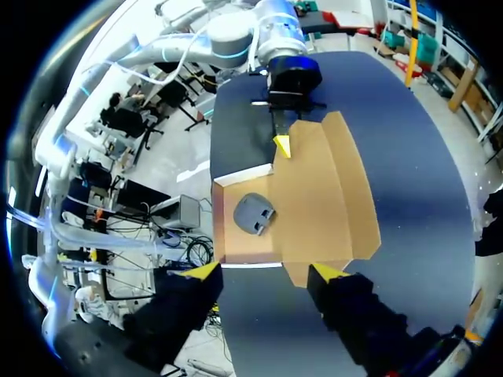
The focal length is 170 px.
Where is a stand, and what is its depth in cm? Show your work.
Position in the image: (255, 214)
Edges: (242, 230), (264, 197)
Size in the image = sqrt((264 - 242)^2 + (230 - 197)^2) = 40 px
Real size: about 8.3 cm
Distance from the camera = focal length * real size / size in the image = 170 * 8.3 / 40 = 35.3 cm
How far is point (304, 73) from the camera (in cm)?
17.2
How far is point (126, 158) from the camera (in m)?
2.220
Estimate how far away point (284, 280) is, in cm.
30.1
